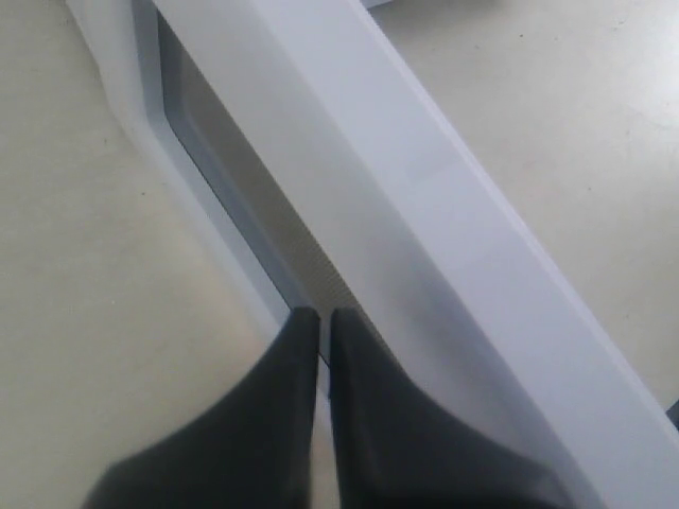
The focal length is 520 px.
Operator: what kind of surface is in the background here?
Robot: Plain beige surface
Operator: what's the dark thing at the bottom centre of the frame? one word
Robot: Gripper
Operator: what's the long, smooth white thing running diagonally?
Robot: It looks like a white panel or frame, but I can't tell what it belongs to.
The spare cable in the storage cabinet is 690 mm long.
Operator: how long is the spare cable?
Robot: 690 mm
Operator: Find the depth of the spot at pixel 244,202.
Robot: 0.299 m
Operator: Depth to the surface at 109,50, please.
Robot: 0.305 m
